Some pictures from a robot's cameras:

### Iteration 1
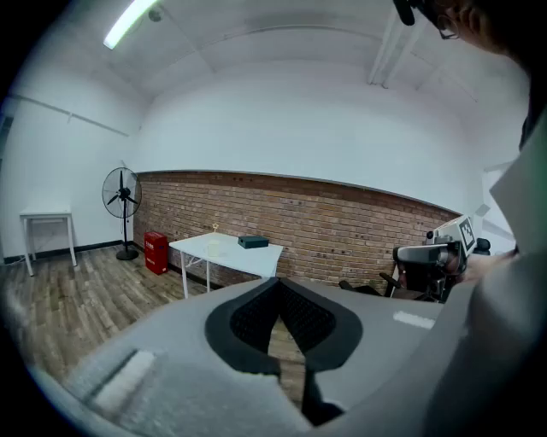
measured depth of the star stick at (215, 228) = 138 centimetres
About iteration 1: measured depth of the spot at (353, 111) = 92 centimetres

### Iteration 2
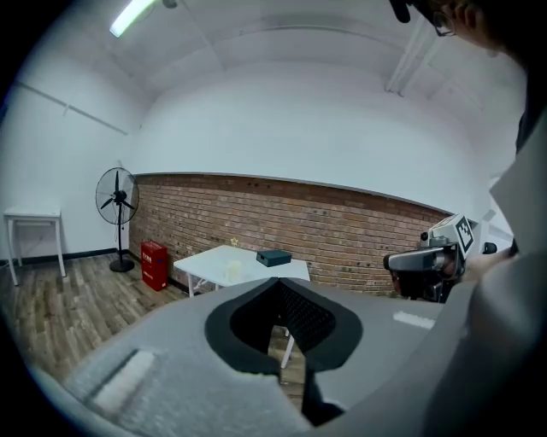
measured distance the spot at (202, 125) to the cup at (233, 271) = 152 centimetres
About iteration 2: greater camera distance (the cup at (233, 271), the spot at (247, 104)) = The spot at (247, 104)
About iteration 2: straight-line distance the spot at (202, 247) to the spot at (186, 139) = 124 centimetres
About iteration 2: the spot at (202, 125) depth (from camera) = 114 centimetres
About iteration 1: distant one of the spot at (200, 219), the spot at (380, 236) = The spot at (200, 219)
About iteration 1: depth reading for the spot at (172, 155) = 132 centimetres
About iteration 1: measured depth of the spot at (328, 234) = 117 centimetres
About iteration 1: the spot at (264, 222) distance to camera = 128 centimetres
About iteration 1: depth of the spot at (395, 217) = 104 centimetres
